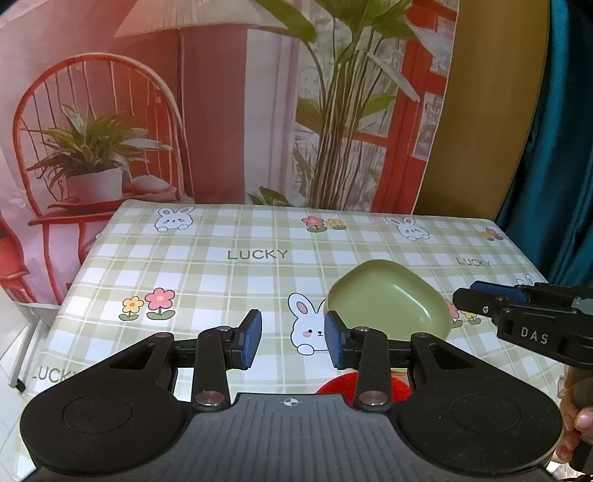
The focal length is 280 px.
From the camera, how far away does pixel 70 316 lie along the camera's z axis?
11.38 inches

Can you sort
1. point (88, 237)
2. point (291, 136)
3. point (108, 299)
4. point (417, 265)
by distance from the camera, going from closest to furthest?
point (108, 299), point (417, 265), point (291, 136), point (88, 237)

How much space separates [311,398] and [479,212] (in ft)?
2.616

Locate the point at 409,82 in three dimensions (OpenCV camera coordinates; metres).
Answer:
(0.228, -0.326, 0.431)

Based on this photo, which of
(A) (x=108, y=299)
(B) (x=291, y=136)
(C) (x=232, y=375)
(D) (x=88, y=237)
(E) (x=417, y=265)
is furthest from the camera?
(D) (x=88, y=237)

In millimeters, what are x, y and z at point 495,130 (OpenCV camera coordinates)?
(506, -298, 501)

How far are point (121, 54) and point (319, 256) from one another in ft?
1.621

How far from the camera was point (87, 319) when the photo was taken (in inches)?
11.56

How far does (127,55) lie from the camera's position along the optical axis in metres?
0.317

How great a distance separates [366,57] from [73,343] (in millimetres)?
634

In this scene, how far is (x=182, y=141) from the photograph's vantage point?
0.475 metres

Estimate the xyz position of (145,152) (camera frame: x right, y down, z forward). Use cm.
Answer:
(-28.8, -19.5, 47.1)

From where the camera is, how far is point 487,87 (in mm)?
439

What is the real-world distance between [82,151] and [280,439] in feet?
2.013

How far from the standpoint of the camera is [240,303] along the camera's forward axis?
35.6 centimetres

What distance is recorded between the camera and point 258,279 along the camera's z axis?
0.392 m

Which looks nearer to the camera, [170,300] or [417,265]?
[170,300]

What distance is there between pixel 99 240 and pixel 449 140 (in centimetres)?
75.6

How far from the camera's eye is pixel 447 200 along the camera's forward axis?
2.043 feet

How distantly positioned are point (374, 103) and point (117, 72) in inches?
18.75

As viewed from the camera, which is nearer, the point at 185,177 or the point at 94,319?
the point at 94,319

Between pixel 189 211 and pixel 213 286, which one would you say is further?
pixel 189 211

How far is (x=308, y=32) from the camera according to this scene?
0.358 metres
